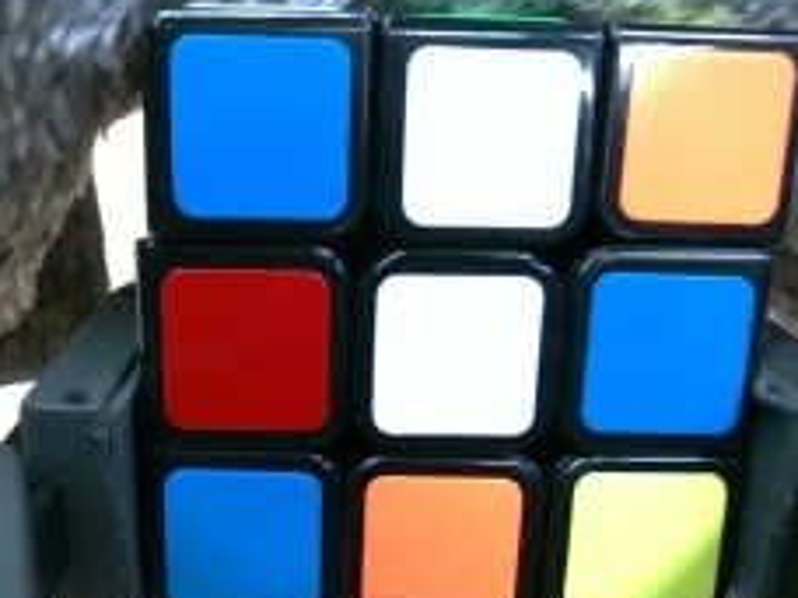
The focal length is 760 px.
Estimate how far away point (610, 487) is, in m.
0.079
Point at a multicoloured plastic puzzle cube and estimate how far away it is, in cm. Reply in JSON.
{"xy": [467, 197], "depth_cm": 7.3}
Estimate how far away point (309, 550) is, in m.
0.081
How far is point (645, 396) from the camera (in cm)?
7.7
